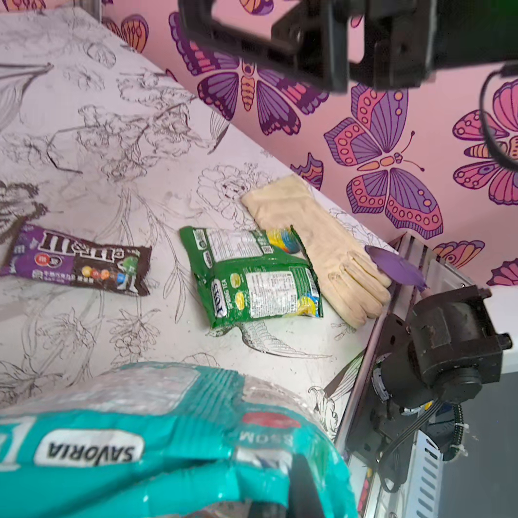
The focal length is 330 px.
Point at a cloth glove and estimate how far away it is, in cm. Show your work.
Position in the image: (282, 205)
Edges: (265, 186), (380, 313)
Size in pixels = √((380 - 265)² + (313 - 186)²) = 171 px
Actual size ≈ 24.5 cm
Distance from the camera = focal length · actual size / size in pixels = 330 · 24.5 / 171 = 47.3 cm
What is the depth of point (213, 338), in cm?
35.5
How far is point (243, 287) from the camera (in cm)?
36.1
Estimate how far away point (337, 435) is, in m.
0.350
